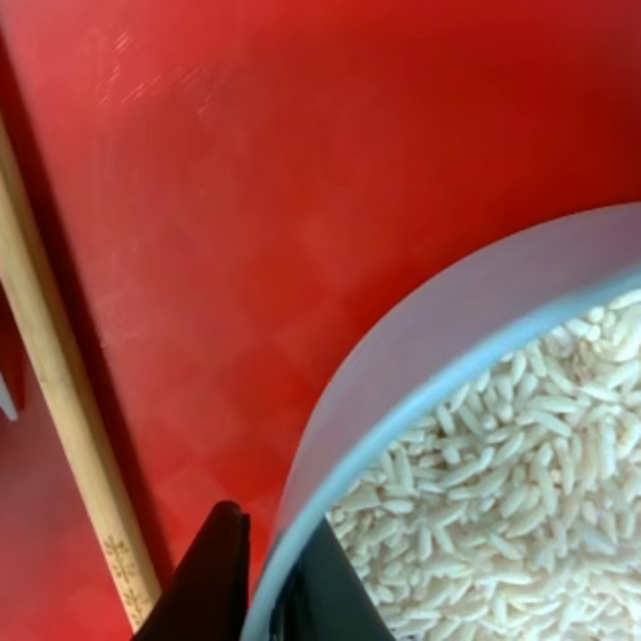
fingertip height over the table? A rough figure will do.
Approximately 17 millimeters
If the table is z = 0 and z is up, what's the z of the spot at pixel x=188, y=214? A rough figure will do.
Approximately 0 millimeters
